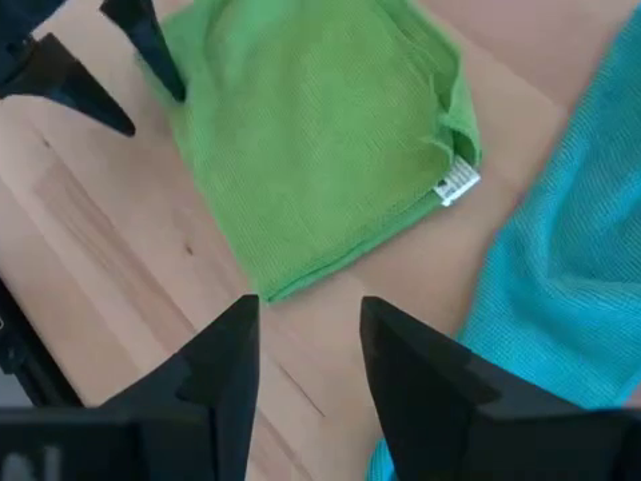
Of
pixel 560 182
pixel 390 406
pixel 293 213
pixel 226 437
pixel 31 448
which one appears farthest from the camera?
pixel 293 213

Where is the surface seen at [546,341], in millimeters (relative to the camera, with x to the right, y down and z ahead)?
(105, 47, 214)

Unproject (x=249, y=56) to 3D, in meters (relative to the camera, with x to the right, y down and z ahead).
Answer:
(-0.047, -0.121, 0.282)

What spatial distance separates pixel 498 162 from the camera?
0.248 m

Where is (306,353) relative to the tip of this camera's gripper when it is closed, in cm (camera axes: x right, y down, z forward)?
(-0.8, 4.7, 14.3)

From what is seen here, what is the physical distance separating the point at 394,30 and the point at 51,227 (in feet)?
0.881

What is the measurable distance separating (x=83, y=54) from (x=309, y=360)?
0.278 metres

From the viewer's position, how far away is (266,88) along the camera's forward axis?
278mm

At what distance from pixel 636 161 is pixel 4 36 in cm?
30.9

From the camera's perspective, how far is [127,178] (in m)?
0.289

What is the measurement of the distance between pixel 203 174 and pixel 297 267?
0.287 ft

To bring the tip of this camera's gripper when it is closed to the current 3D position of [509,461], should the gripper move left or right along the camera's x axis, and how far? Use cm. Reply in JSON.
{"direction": "right", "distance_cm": 2.3}

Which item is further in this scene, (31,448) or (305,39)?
(305,39)

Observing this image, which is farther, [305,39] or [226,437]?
[305,39]

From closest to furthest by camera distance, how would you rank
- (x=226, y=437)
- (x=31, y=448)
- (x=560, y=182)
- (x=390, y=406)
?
(x=31, y=448)
(x=226, y=437)
(x=390, y=406)
(x=560, y=182)

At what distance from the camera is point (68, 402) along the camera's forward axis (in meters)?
0.274

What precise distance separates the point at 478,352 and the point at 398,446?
0.148 m

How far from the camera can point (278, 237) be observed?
0.262m

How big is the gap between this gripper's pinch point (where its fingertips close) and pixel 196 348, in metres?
0.044

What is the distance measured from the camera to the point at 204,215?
0.902 feet

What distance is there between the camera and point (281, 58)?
0.914ft

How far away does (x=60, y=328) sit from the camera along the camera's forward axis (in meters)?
0.284

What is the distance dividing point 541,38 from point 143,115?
0.823 feet

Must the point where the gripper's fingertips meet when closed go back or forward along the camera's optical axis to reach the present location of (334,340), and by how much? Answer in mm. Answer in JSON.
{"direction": "forward", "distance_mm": 141}

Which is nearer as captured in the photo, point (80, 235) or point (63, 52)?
point (63, 52)

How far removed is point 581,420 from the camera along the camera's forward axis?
45 millimetres

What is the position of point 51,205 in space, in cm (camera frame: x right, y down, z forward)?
(-19.7, -2.6, 29.8)
